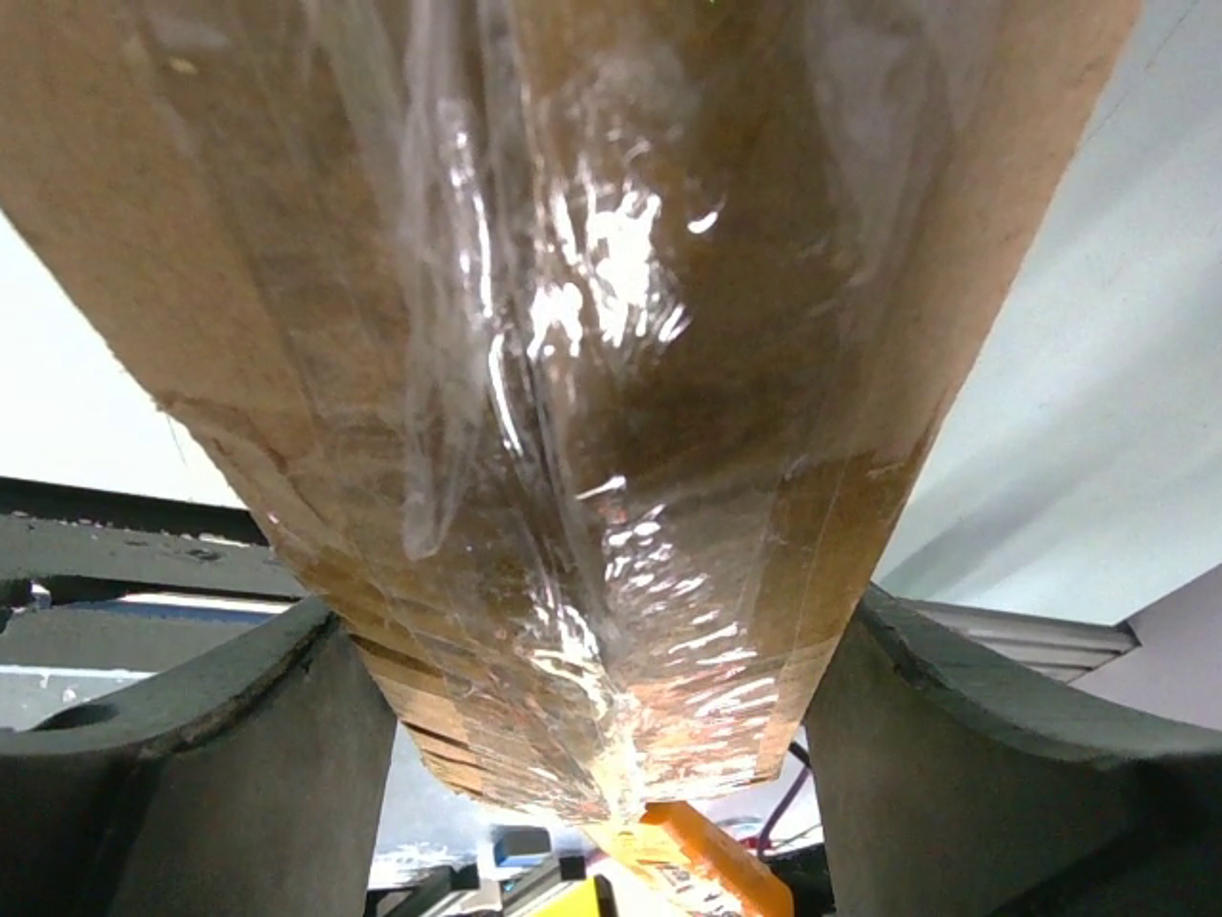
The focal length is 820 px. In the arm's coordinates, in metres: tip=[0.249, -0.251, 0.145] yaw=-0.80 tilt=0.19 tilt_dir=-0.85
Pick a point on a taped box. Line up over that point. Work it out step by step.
Taped box: at (541, 268)
Where the gripper would land: (603, 558)
Error right in the image ~ -0.010 m
Error up in the image ~ 0.096 m
Image right, in the arm's axes = (cos(yaw), sin(yaw)) = (cos(-0.80), sin(-0.80)) = (0.697, -0.717)
Image up, in the arm's axes = (-sin(yaw), cos(yaw)) = (0.717, 0.697)
Move = error right * image right + error up * image up = -0.010 * (0.697, -0.717) + 0.096 * (0.717, 0.697) = (0.062, 0.074) m
Target = tip + move = (0.249, -0.251) + (0.062, 0.074) = (0.311, -0.177) m
Length of the move = sqrt(0.062**2 + 0.074**2) = 0.097 m
Already lined up (within 0.02 m)? 0.097 >= 0.02, so no
